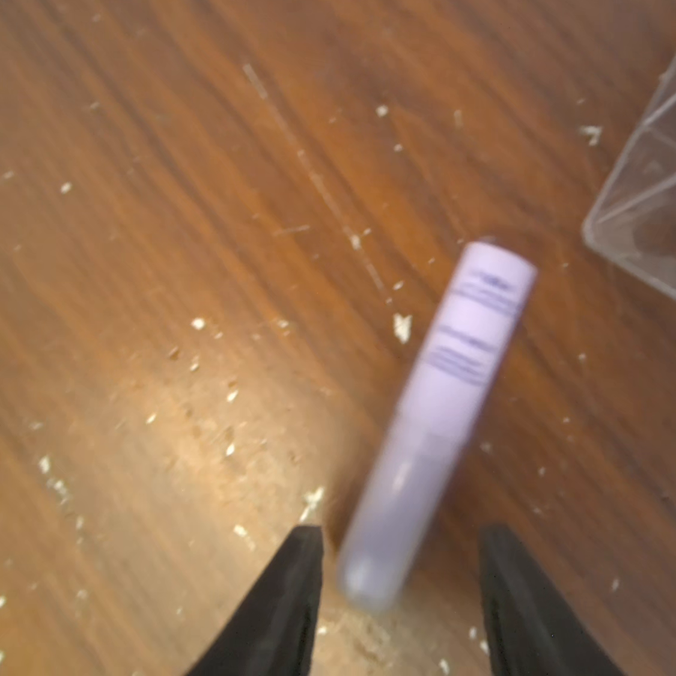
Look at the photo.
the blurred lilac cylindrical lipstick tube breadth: 0.020m.
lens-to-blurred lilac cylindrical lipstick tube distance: 0.103m.
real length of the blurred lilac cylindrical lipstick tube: 0.095m.
